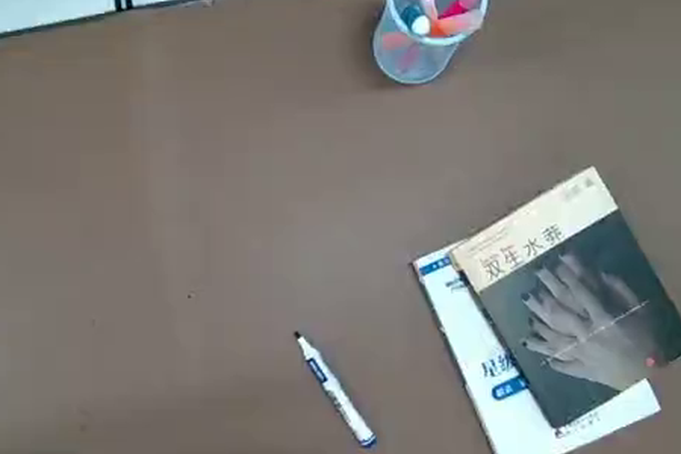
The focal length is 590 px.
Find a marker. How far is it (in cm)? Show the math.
Pixel: (330, 383)
Edges: (295, 332), (371, 445)
Size in pixels = sqrt((371 - 295)**2 + (445 - 332)**2) = 136 px
Actual size ~ 13.8 cm
Depth = focal length * actual size / size in pixels = 590 * 13.8 / 136 = 59.9 cm
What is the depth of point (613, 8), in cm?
61.6
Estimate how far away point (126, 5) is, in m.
0.611
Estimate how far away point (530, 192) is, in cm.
60.9
